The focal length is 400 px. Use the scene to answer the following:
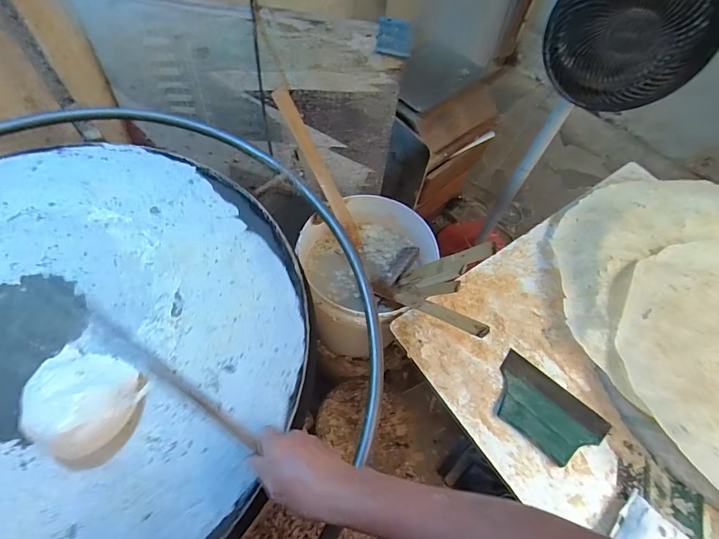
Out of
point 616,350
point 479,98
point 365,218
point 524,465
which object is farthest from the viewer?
point 479,98

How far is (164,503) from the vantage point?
426 millimetres

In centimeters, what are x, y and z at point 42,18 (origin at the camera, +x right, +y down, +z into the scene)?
(-55.6, -44.0, 70.2)

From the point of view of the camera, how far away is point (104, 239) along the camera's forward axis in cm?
56.1

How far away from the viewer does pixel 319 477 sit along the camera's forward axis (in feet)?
1.262

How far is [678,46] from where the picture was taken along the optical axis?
71.8 centimetres

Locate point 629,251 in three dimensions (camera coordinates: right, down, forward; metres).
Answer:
(0.554, -0.037, 0.820)

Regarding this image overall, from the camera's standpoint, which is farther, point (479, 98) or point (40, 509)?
point (479, 98)

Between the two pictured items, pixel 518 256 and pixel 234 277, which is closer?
pixel 234 277

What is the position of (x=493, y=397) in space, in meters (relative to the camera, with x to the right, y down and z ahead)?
(0.230, 0.220, 0.685)

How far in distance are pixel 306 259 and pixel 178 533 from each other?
21.84 inches

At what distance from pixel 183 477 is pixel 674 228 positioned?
100.9cm

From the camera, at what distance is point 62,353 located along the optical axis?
0.474m

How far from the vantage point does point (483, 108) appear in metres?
1.284

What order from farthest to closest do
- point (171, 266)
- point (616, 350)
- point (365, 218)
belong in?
1. point (365, 218)
2. point (616, 350)
3. point (171, 266)

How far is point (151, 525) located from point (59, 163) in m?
0.535

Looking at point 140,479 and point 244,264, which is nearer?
point 140,479

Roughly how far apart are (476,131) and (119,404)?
1218 mm

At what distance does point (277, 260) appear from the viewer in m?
0.574

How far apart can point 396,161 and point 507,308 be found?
635mm

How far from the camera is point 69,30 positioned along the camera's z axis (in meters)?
0.732

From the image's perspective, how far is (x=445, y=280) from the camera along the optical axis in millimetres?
726

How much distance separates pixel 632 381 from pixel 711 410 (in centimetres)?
13.2
